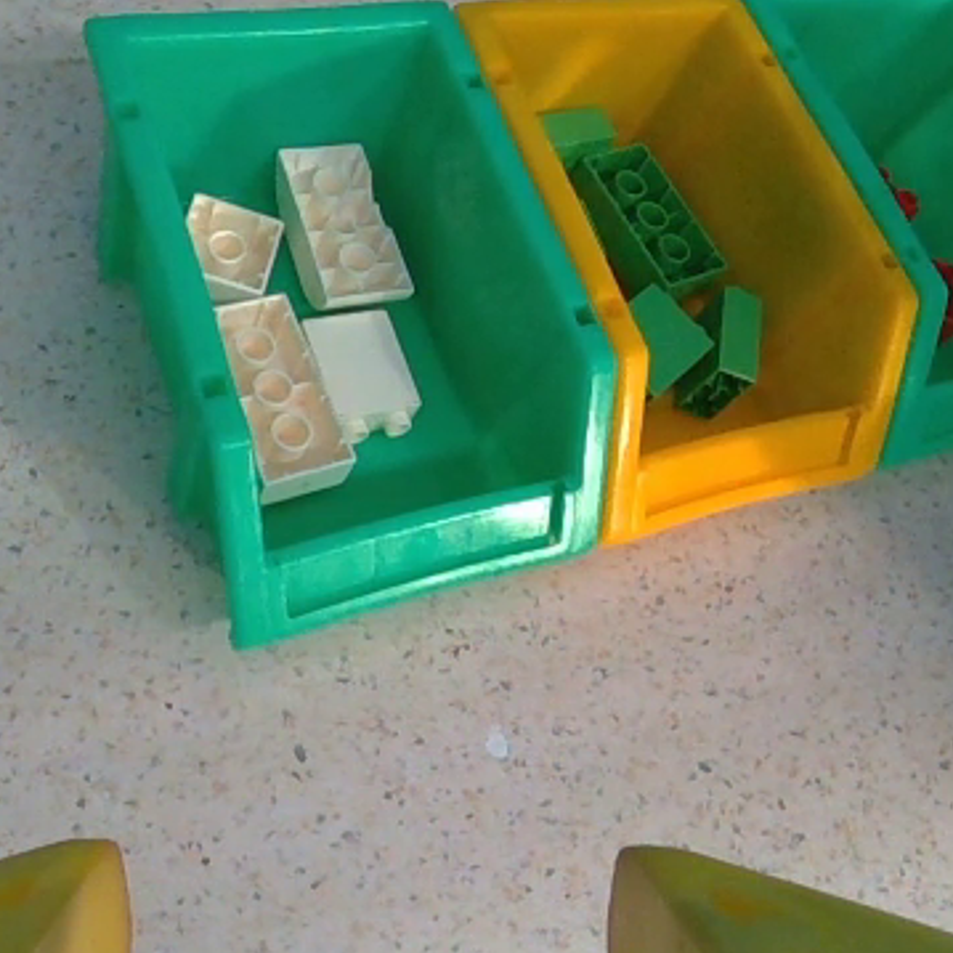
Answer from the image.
Query: Fingertips to the yellow container @ (x=686, y=78), what's the distance?
(A) 15.1 in (B) 28.8 in (C) 7.9 in (D) 4.1 in
Result: A
